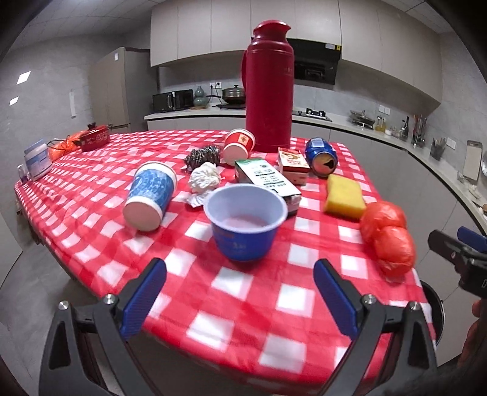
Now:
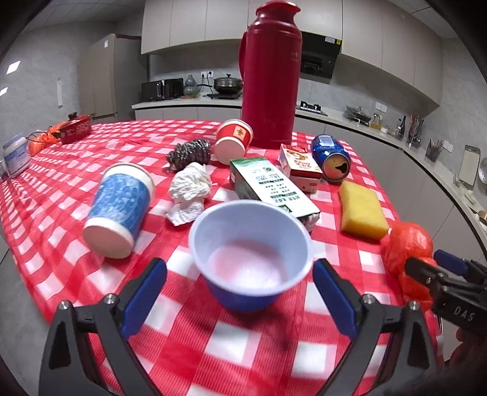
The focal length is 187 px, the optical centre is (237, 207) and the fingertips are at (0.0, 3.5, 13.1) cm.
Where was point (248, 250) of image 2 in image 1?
[246, 221]
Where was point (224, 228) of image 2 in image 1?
[229, 203]
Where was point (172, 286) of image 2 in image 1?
[189, 245]
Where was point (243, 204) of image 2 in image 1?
[241, 186]
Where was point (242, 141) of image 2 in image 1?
[245, 146]
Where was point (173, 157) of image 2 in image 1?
[189, 160]
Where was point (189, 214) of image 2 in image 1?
[203, 199]
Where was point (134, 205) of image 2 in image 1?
[163, 190]
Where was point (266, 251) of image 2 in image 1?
[259, 221]
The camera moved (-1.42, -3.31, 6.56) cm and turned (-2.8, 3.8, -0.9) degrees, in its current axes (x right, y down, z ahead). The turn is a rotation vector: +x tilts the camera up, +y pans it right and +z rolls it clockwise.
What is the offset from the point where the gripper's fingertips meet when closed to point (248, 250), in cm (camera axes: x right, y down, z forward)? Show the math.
Same point in image 1: (246, 221)
Lens distortion: small
With the camera's turn undone = (246, 221) rotated by (2.8, -3.8, 0.9) degrees = (233, 212)
Shift in y = 212 - 250 = -38 px
Pixels from centre = 212 - 207 = 5 px
Depth = (focal length * move down - pixels from centre * move ahead) / shift = (187 * (-3.31) - 5 * 6.56) / (-38) = (-618.97 - 32.8) / (-38) = -651.77 / (-38) = 17.2 cm
Right of the camera = (x - centre x) * depth / focal length = (248 - 237) * 17.2 / 187 = 1.0 cm
Down from the camera = (y - centre y) * depth / focal length = (250 - 207) * 17.2 / 187 = 4.0 cm
From the fingertips = (right, down, depth) - fingertips = (1.0, 4.0, 17.2) - (0.0, 3.5, 13.1) = (1.0, 0.5, 4.1) cm
If I closed now, would that point be between the fingertips? no
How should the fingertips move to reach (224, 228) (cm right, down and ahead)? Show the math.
Same point in image 1: (229, 203)
Lens distortion: small
With the camera's turn undone = (229, 203) rotated by (2.8, -3.8, 0.9) degrees = (217, 194)
Shift in y = 194 - 228 = -34 px
Pixels from centre = 194 - 207 = -13 px
Depth = (focal length * move down - pixels from centre * move ahead) / shift = (187 * (-3.31) - (-13) * 6.56) / (-34) = (-618.97 - (-85.28)) / (-34) = -533.69 / (-34) = 15.7 cm
Right of the camera = (x - centre x) * depth / focal length = (224 - 237) * 15.7 / 187 = -1.1 cm
Down from the camera = (y - centre y) * depth / focal length = (228 - 207) * 15.7 / 187 = 1.8 cm
From the fingertips = (right, down, depth) - fingertips = (-1.1, 1.8, 15.7) - (0.0, 3.5, 13.1) = (-1.1, -1.7, 2.6) cm
If I closed now, would that point be between the fingertips? no
